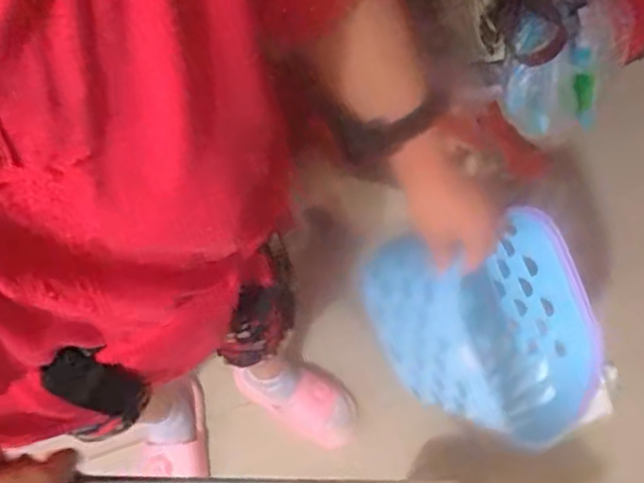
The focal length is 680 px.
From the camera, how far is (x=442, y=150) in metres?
0.58

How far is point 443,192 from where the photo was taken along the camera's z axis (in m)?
0.59

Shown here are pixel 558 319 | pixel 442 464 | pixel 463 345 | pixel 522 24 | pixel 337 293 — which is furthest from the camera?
pixel 337 293

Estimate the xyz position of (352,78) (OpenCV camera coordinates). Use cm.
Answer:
(2.4, -12.4, 52.0)

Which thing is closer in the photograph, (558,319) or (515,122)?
(558,319)

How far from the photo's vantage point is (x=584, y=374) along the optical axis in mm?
746

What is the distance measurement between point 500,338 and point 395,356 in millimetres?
164

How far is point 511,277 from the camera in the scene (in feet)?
2.58

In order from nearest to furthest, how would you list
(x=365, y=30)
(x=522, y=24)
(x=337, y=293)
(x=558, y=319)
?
(x=365, y=30) < (x=558, y=319) < (x=522, y=24) < (x=337, y=293)

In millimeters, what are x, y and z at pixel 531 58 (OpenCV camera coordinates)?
(316, -275, 1009)

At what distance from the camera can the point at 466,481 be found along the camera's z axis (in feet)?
3.54

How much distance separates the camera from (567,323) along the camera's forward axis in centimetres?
75.4

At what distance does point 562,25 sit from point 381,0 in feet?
1.98

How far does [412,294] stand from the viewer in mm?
725

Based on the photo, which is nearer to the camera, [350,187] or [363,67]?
[363,67]

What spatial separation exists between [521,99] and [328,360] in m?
0.59

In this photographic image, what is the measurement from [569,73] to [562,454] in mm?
618

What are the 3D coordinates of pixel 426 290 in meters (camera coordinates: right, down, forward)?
(0.110, 0.051, 0.711)

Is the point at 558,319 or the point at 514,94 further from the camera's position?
the point at 514,94

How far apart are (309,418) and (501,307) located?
0.53 m

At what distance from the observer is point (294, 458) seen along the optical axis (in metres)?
1.20

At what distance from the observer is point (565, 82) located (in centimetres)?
103.9

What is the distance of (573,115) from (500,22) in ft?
0.63
